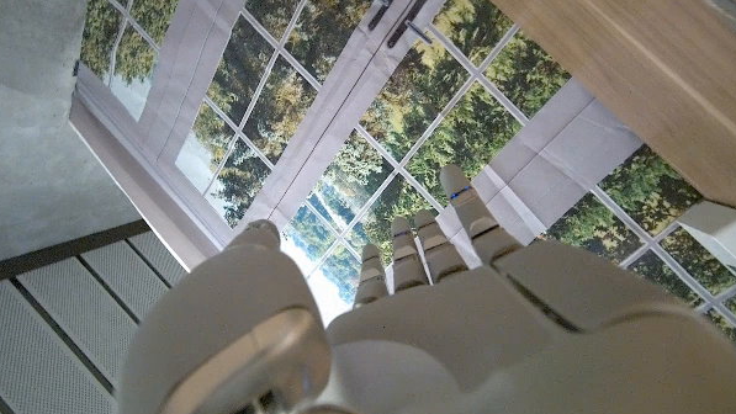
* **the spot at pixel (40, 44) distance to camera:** 73.2 cm
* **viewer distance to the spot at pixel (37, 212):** 101.2 cm
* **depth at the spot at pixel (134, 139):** 75.1 cm
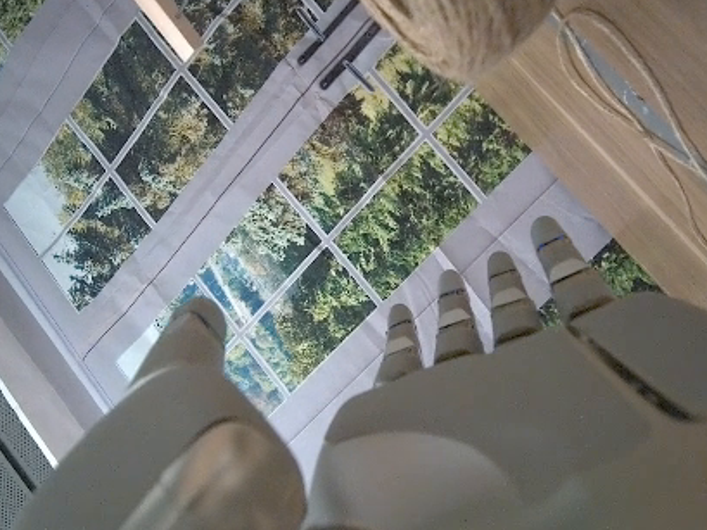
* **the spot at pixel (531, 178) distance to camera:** 50.1 cm
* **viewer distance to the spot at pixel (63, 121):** 68.5 cm
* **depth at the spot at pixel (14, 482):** 121.6 cm
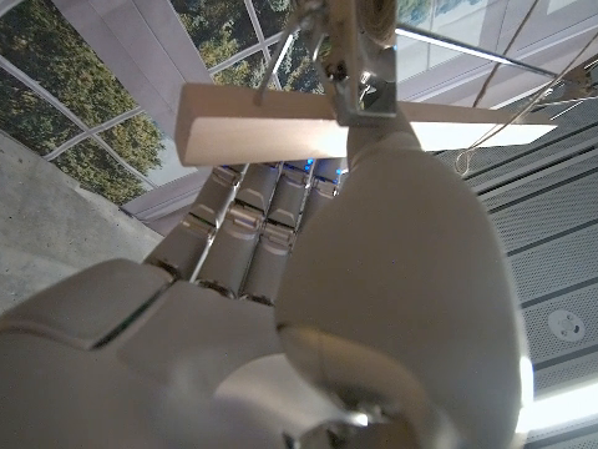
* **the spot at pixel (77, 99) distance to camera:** 52.1 cm
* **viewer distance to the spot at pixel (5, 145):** 59.8 cm
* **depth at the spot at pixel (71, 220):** 69.0 cm
